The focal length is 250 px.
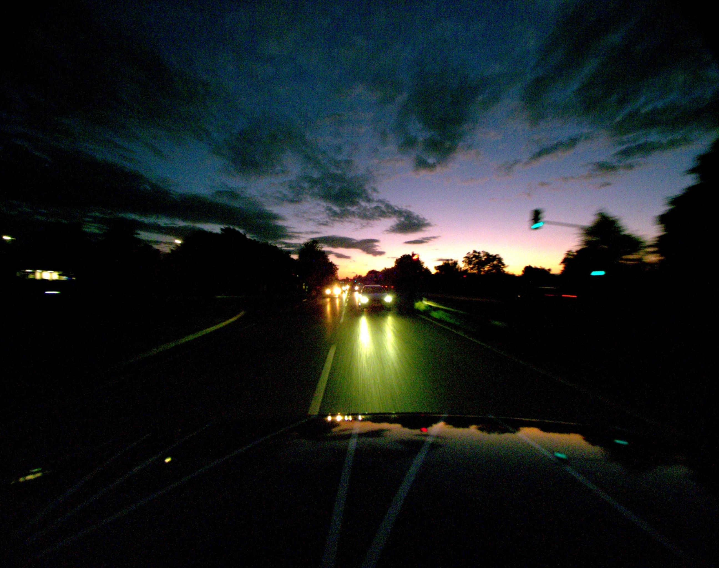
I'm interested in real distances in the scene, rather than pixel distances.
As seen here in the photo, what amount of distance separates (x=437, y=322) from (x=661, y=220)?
75.8 ft

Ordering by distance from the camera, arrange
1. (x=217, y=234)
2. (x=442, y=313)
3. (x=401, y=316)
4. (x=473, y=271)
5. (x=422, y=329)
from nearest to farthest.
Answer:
(x=422, y=329)
(x=442, y=313)
(x=401, y=316)
(x=217, y=234)
(x=473, y=271)

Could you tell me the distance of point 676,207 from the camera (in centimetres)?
1891

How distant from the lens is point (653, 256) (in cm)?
1993

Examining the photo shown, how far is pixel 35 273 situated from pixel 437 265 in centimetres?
9525

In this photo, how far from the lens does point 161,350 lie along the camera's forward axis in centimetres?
626

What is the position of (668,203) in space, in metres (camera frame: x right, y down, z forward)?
(23.33, -6.35, 19.17)

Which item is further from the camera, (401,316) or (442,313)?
(401,316)

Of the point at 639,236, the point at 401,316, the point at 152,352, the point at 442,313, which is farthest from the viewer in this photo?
the point at 639,236

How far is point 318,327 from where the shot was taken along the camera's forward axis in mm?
9868

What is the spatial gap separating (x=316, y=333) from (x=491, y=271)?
66189 millimetres

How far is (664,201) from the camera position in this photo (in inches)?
727

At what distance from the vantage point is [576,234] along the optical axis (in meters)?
22.4

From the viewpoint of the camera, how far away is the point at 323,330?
907cm

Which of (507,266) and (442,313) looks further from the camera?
(507,266)

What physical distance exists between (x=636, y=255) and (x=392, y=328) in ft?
73.9

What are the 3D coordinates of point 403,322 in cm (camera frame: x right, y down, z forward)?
(177, 146, 1043)

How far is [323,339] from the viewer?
781 cm

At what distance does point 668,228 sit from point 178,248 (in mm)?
60534

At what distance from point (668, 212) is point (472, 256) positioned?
51.2 metres

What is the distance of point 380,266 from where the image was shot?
136 feet

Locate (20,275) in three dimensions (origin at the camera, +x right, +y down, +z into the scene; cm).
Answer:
(-2685, -87, 1989)

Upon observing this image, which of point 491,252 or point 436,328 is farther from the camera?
point 491,252
